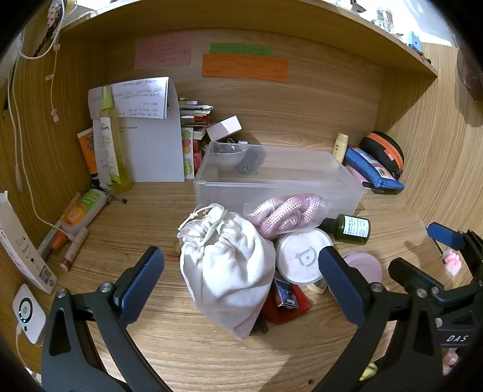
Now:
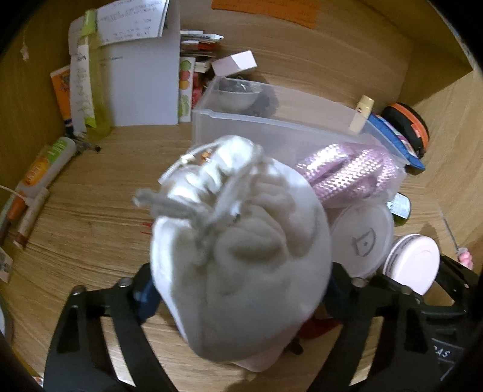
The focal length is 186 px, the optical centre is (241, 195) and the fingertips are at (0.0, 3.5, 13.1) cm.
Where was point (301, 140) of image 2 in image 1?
[267, 192]
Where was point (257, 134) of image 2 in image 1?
[237, 193]
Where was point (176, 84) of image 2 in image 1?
[180, 150]
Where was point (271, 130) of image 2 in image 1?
[246, 189]
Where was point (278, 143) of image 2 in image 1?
[252, 196]
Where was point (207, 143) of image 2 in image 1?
[204, 205]
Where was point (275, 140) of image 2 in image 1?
[250, 194]
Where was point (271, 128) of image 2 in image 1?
[246, 188]
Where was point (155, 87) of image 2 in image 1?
[164, 153]
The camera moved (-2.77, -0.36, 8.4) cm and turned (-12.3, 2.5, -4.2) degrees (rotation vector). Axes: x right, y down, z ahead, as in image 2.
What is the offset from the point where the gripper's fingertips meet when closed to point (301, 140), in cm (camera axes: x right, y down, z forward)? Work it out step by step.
Match in image 1: (267, 192)
Lens distortion: too large to triangulate
Depth ≈ 15.2 cm
Right of the camera ≈ 5.2 cm
Down from the camera ≈ -4.8 cm
From the fingertips = (right, down, depth) - fingertips = (5.2, -4.8, 15.2) - (0.0, 3.5, 13.1) = (5.2, -8.3, 2.1) cm
Would closing now pinch that exact spot? no
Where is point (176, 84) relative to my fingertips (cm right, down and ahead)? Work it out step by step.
Match in image 1: (180, 150)
Lens distortion: too large to triangulate
Depth ≈ 22.4 cm
Right of the camera ≈ -9.5 cm
Down from the camera ≈ -16.1 cm
From the fingertips = (right, down, depth) - fingertips = (-9.5, -16.1, 22.4) - (0.0, 3.5, 13.1) = (-9.5, -19.6, 9.3) cm
Would closing now pinch that exact spot? no
